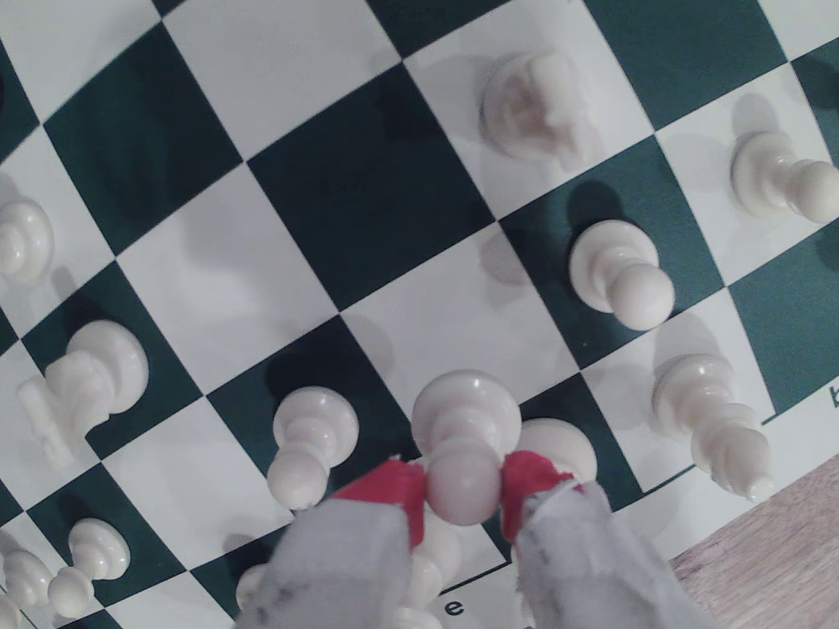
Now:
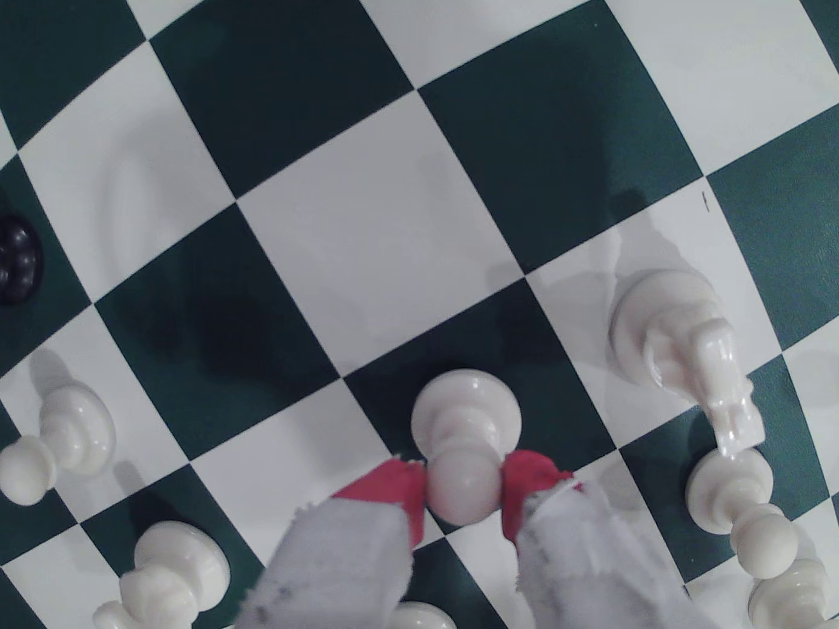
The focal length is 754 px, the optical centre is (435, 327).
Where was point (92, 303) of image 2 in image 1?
[42, 124]
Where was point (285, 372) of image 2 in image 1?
[198, 162]
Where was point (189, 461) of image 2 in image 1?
[116, 257]
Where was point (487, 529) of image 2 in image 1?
[381, 304]
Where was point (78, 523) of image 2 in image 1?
[19, 339]
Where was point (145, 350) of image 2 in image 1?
[82, 159]
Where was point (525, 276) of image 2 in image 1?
[403, 64]
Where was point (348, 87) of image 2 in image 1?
out of view
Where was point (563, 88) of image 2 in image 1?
out of view
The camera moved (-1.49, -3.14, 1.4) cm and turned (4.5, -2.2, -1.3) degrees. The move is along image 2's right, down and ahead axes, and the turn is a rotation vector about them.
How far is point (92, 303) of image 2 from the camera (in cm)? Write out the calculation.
Match in image 1: (42, 124)
Lens distortion: too large to triangulate
Depth by eye ~ 13.2 cm
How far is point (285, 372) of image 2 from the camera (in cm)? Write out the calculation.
Match in image 1: (198, 162)
Lens distortion: too large to triangulate
Depth by eye ~ 13.3 cm
